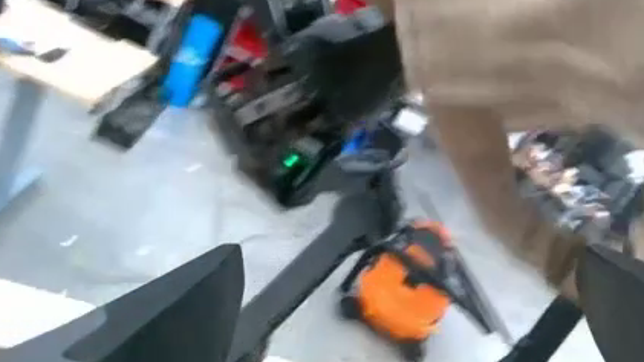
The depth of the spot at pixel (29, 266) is 2.06 m.
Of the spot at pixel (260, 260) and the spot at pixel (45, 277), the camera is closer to the spot at pixel (45, 277).
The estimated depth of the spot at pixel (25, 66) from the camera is 1.57 m.
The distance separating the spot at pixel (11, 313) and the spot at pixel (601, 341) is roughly 0.75 m.
